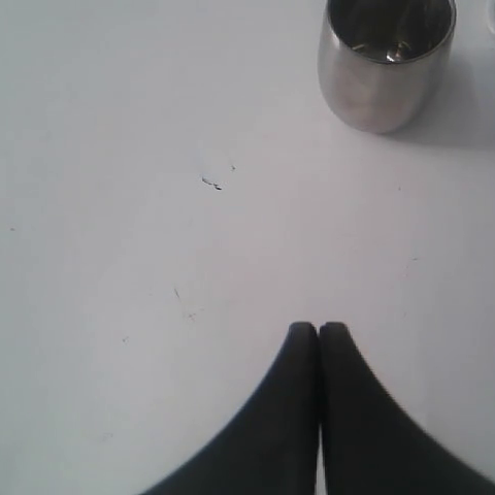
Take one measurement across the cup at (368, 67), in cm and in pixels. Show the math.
Actual size ~ 6.8 cm
Endpoints: (318, 67), (444, 67)
Size in pixels = 444 - 318 = 126 px
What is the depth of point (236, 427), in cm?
7.5
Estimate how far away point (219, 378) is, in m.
0.262
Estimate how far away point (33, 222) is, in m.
0.294
